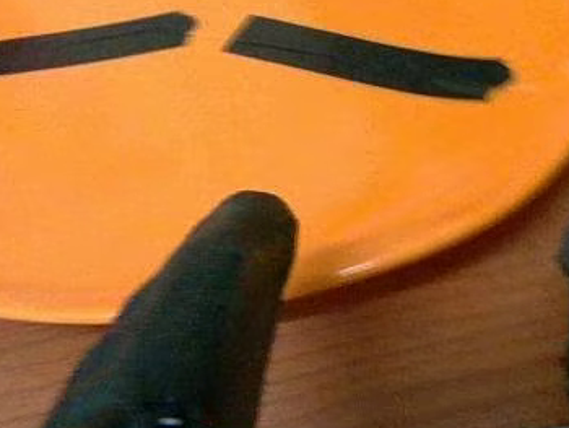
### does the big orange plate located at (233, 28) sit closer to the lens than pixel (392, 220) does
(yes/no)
no

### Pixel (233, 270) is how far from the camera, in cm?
8.0 cm

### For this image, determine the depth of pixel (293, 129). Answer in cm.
16.1 cm

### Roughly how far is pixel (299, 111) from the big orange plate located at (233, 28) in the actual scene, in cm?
4.4 cm

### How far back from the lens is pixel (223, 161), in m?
0.160 m

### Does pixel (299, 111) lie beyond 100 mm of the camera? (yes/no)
yes

